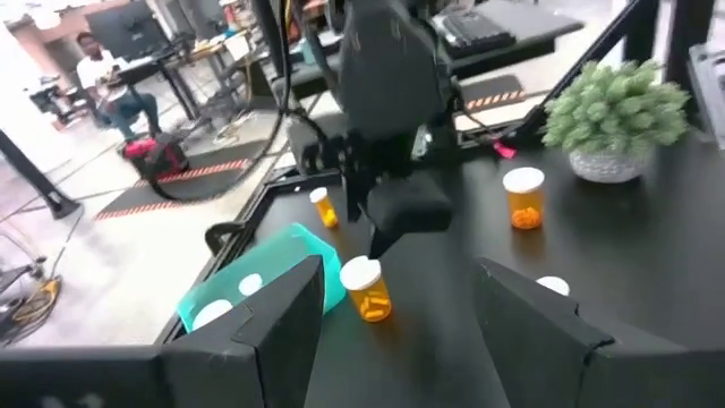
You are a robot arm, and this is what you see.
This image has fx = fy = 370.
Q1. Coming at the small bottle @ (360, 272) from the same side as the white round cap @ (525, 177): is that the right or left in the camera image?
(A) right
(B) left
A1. (A)

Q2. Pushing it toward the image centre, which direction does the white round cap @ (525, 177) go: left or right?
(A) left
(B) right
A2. (A)

